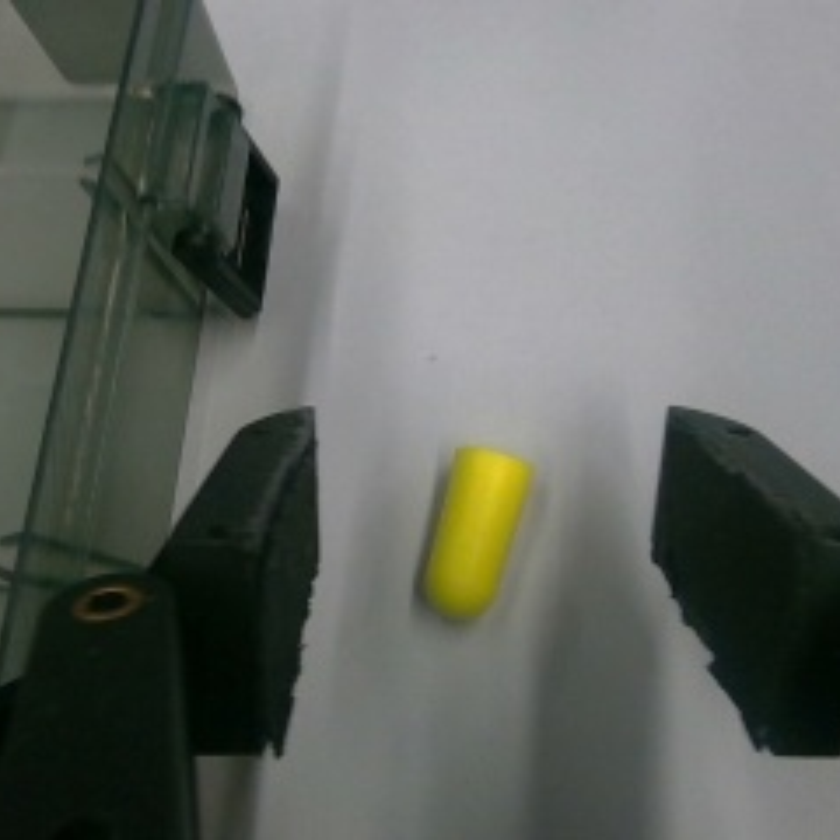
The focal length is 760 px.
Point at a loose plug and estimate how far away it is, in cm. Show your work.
Location: (474, 530)
Edge pixels: (451, 616), (498, 454)
Apparent span = sqrt((498 - 451)**2 + (616 - 454)**2) = 169 px
Real span ~ 2.5 cm
Depth = focal length * real span / apparent span = 760 * 2.5 / 169 = 11.2 cm
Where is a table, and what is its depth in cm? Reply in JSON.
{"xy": [817, 211], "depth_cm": 13.5}
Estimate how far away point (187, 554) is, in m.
0.065
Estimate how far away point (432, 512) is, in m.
0.124
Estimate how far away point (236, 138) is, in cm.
11.6
